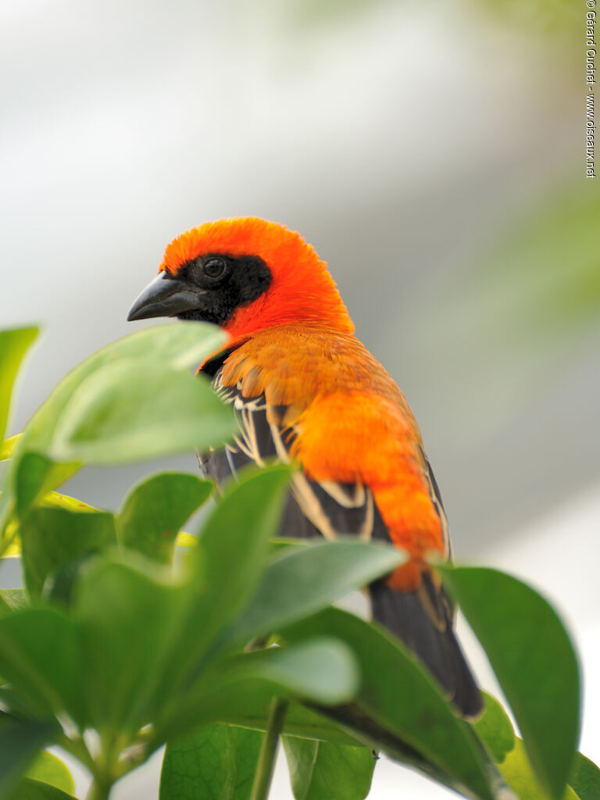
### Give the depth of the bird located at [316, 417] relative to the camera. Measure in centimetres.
The bird located at [316, 417] sits 21.6 cm from the camera.

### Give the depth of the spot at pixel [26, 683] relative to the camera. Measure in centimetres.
The spot at pixel [26, 683] sits 12.1 cm from the camera.

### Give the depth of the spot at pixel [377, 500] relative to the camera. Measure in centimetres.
The spot at pixel [377, 500] sits 19.7 cm from the camera.

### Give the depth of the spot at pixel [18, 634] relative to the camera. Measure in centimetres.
The spot at pixel [18, 634] sits 11.7 cm from the camera.

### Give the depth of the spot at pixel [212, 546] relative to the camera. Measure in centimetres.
The spot at pixel [212, 546] sits 11.7 cm from the camera.

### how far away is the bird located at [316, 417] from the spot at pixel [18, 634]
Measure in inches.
The distance from the spot at pixel [18, 634] to the bird located at [316, 417] is 4.2 in.

